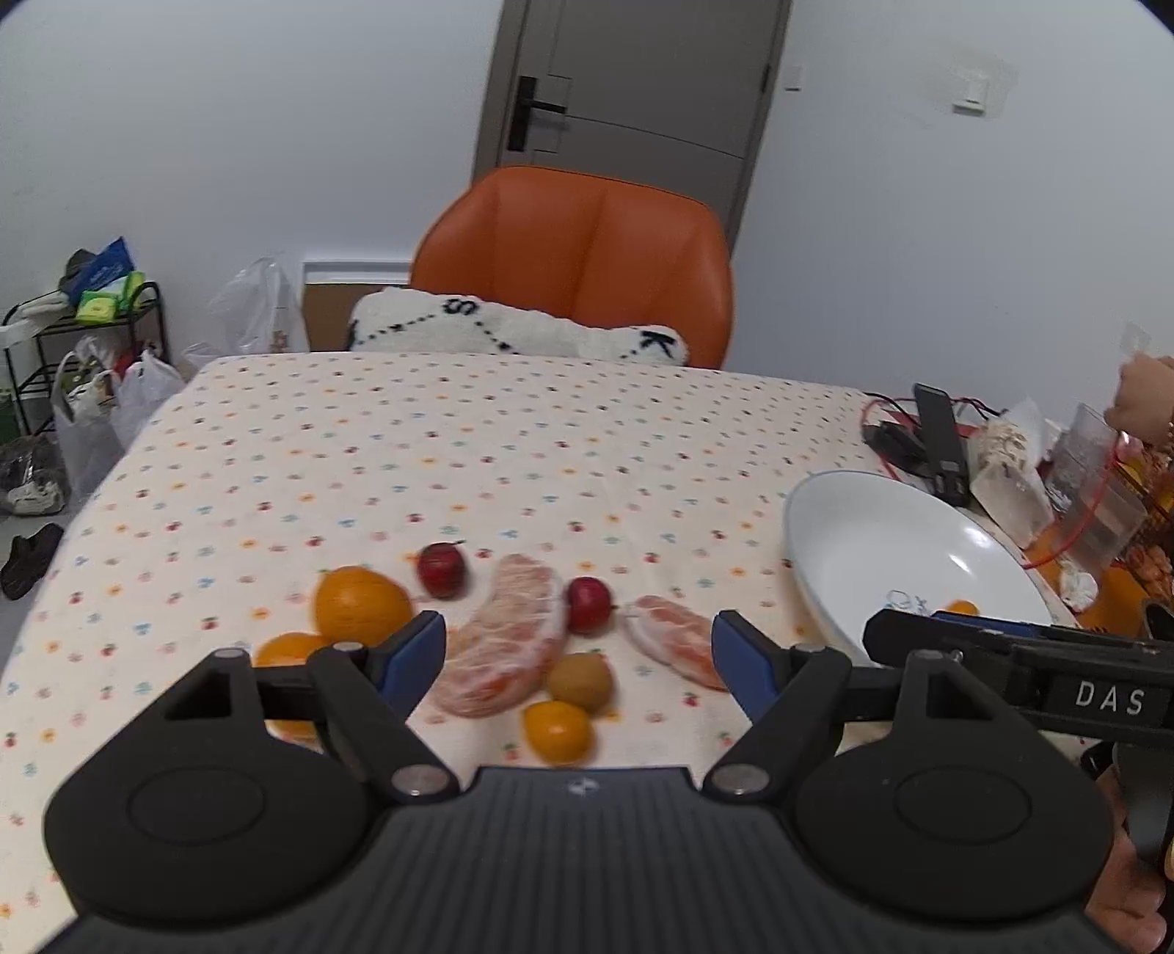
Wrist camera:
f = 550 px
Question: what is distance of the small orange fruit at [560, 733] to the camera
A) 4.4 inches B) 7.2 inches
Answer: B) 7.2 inches

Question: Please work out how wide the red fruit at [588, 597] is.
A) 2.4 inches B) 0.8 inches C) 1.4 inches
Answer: B) 0.8 inches

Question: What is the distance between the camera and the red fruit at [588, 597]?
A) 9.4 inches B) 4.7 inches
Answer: A) 9.4 inches

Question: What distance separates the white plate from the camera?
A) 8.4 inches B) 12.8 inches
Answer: B) 12.8 inches

